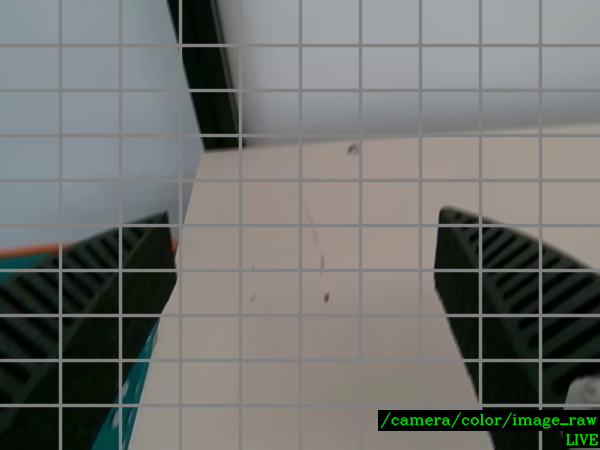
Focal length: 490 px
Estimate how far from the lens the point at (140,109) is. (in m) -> 0.540
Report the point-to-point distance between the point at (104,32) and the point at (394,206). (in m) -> 0.331
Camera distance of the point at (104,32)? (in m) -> 0.484
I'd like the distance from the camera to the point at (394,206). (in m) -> 0.444
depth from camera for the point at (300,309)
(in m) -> 0.367
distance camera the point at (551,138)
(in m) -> 0.509
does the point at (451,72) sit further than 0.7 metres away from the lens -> no
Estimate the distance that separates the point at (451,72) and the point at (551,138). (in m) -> 0.131
